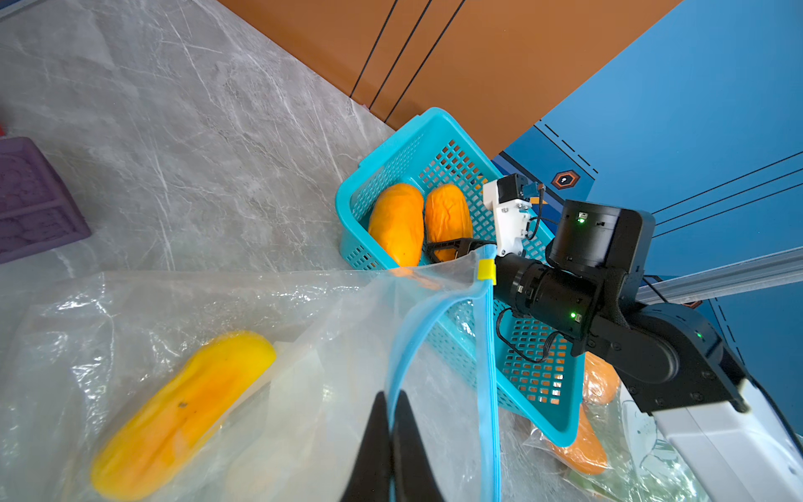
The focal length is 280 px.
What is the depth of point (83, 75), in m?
0.281
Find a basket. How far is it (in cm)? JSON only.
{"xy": [430, 155], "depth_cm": 42.4}
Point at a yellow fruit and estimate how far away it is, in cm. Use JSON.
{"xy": [154, 445], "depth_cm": 19.3}
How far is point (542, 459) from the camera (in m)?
0.403
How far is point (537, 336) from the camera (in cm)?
40.6
